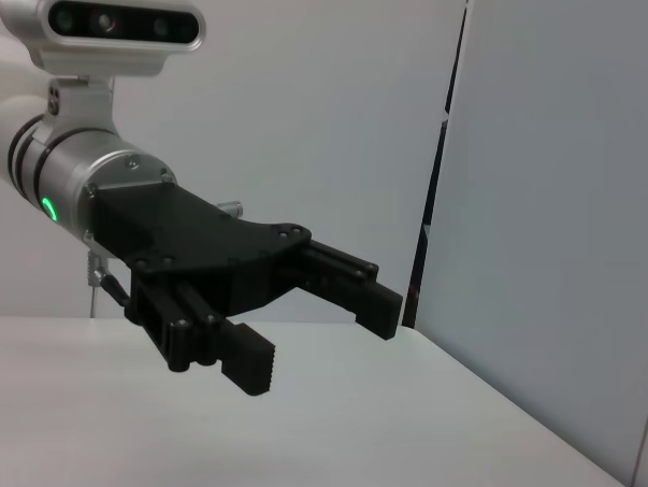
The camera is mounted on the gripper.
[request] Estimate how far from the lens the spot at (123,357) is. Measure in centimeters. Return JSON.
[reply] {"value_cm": 65.1}
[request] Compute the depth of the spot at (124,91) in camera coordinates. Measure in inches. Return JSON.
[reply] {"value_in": 26.8}
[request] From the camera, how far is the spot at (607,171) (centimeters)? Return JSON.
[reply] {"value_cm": 59.9}
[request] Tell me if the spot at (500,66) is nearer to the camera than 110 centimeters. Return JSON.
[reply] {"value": true}
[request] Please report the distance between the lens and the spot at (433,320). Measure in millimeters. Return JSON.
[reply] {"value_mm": 877}
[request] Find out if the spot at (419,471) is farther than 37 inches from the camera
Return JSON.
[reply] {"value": false}
